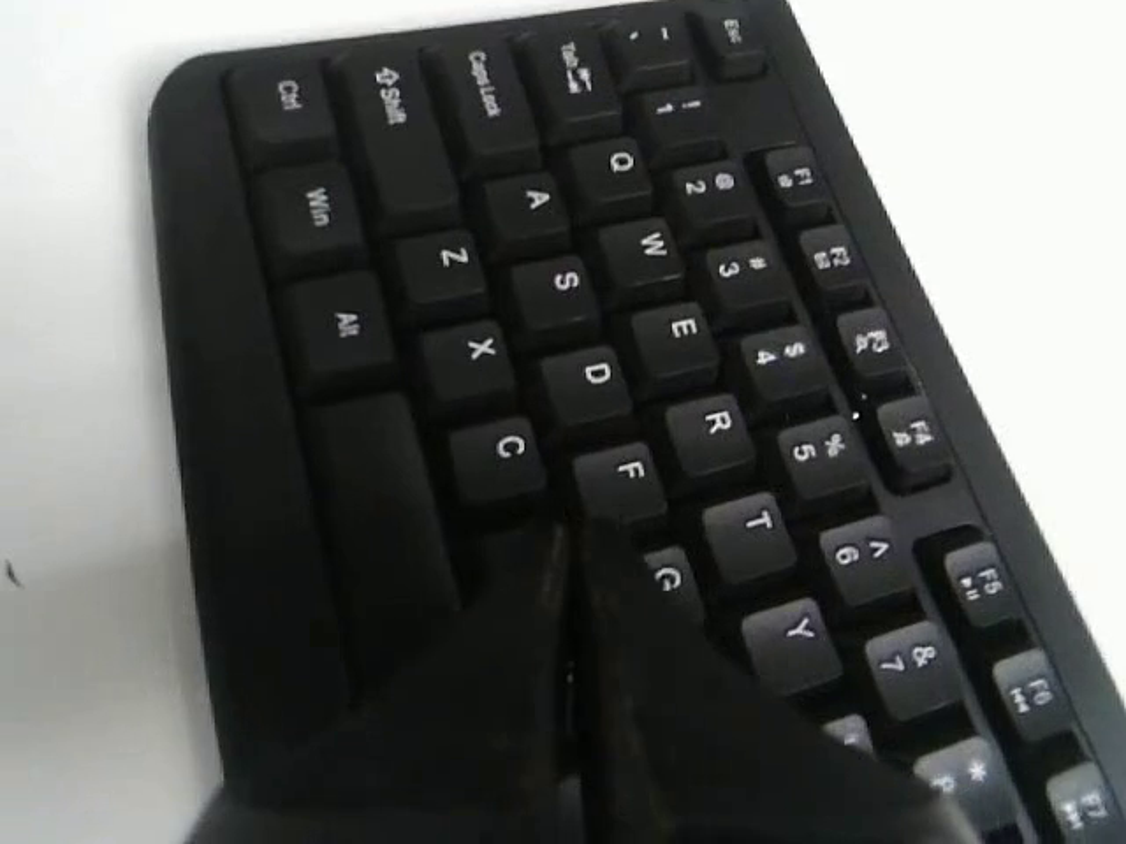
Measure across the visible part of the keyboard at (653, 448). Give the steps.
True size: about 14.5 cm
Edge pixels: (185, 502), (978, 411)
Apparent size = sqrt((978 - 185)^2 + (502 - 411)^2) = 798 px
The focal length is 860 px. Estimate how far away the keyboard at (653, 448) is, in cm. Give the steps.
Distance from the camera = focal length * true size / apparent size = 860 * 14.5 / 798 = 15.6 cm
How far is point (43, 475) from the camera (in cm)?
15.0
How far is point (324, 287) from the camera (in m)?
0.153
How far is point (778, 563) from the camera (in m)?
0.147
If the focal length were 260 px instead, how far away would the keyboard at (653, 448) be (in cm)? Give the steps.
Distance from the camera = focal length * true size / apparent size = 260 * 14.5 / 798 = 4.7 cm
